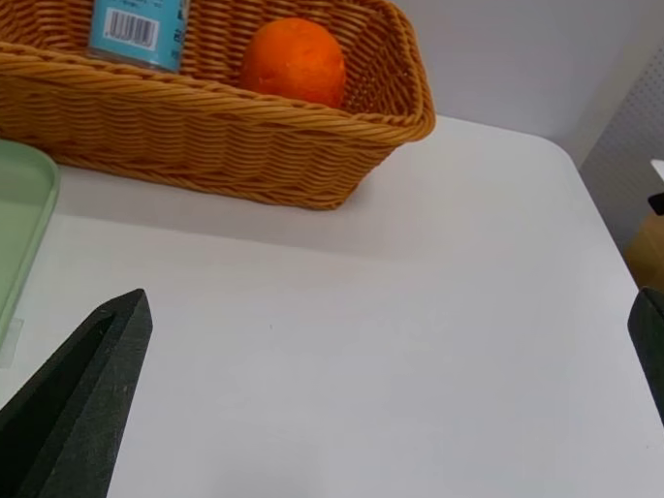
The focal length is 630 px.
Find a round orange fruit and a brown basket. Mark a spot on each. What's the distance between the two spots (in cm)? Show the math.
Round orange fruit: at (292, 59), depth: about 40.1 cm
Brown basket: at (123, 120), depth: about 35.9 cm
Gap across the image: about 10.8 cm
Depth gap = 40.1 - 35.9 = 4.2 cm
Total distance = sqrt(gap across the image^2 + depth gap^2) = sqrt(10.8^2 + 4.2^2) = 11.6 cm
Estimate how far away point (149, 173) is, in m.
0.406
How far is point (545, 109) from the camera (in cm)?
57.5
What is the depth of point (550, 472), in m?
0.336
